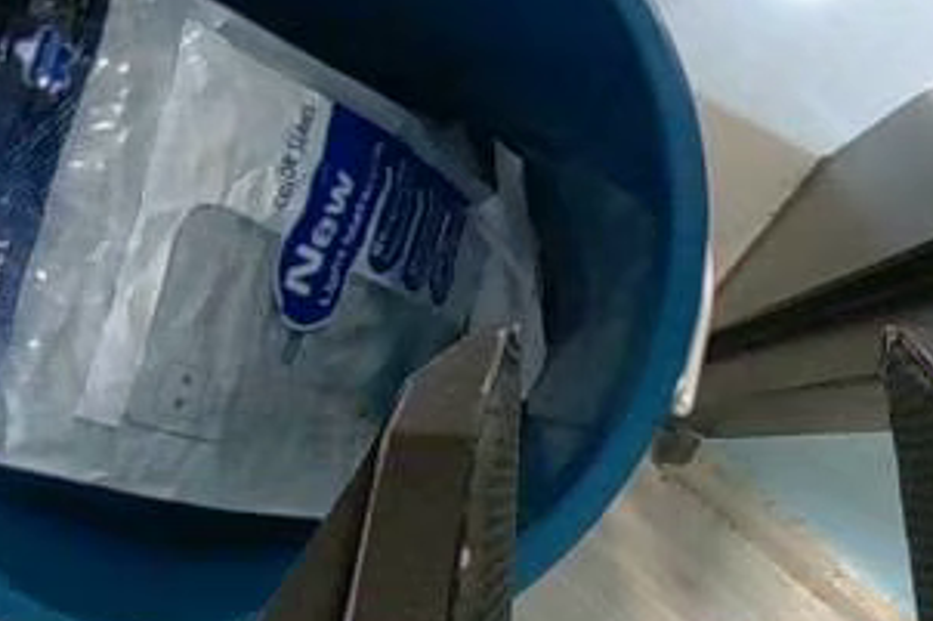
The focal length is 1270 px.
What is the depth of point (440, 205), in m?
0.601
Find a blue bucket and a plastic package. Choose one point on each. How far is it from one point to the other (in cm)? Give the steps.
Blue bucket: at (634, 140), depth ≈ 46.4 cm
Plastic package: at (171, 264), depth ≈ 46.3 cm
Offset across the image ≈ 17.5 cm
Depth offset = 46.4 - 46.3 = 0.1 cm
Straight-line distance = sqrt(offset across the image^2 + depth offset^2) = sqrt(17.5^2 + 0.1^2) = 17.5 cm
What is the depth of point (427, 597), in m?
0.077
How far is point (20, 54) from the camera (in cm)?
42.1
